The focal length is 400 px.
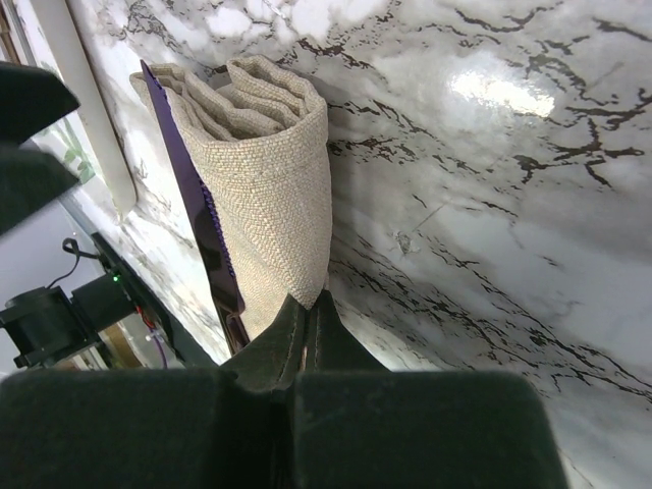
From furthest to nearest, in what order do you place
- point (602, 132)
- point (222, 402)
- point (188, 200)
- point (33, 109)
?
point (188, 200), point (33, 109), point (602, 132), point (222, 402)

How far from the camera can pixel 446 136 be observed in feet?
0.29

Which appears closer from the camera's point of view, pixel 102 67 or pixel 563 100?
pixel 563 100

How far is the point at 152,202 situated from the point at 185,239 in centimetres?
4.2

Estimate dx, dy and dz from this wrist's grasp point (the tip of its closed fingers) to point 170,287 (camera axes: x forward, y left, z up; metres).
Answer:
(0.222, 0.141, -0.019)

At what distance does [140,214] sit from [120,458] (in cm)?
32.2

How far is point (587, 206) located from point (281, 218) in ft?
0.22

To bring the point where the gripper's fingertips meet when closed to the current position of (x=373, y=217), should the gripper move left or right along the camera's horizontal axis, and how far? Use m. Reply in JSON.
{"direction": "right", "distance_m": 0.019}

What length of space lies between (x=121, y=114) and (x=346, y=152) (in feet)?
0.60

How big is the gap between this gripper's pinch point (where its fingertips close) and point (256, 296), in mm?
24

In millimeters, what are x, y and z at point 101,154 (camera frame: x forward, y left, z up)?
(254, 146, 59)

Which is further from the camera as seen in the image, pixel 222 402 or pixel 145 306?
pixel 145 306

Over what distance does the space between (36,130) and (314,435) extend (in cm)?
14.2

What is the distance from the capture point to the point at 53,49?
213 millimetres

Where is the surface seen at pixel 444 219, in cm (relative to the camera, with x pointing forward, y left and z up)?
(9.9, -2.9, 0.7)

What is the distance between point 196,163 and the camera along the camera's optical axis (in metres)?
0.10

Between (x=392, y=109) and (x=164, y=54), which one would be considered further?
(x=164, y=54)

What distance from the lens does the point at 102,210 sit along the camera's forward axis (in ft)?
1.43

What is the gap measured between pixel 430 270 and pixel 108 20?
0.19 metres

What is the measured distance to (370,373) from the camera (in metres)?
0.04

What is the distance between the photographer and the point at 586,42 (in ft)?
0.20

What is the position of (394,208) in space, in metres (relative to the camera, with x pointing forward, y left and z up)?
(0.110, -0.018, 0.010)

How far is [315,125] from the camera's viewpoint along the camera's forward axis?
0.307 feet

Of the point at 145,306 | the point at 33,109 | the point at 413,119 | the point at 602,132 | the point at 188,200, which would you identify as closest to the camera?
the point at 602,132

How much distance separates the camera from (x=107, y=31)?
0.19 metres

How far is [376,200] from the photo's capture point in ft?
0.37

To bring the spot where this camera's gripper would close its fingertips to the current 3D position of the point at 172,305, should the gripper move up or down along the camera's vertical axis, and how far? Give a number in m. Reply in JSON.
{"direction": "down", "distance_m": 0.040}
